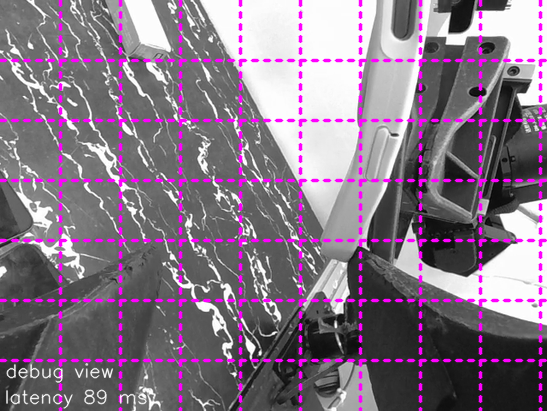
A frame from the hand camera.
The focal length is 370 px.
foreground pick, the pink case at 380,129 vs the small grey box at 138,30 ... The pink case.
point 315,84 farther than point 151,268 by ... 57.8 centimeters.
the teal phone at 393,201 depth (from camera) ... 12.2 centimeters.
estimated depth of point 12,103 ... 33.4 centimeters.
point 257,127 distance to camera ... 70.3 centimeters.
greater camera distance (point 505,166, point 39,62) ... Point 39,62.
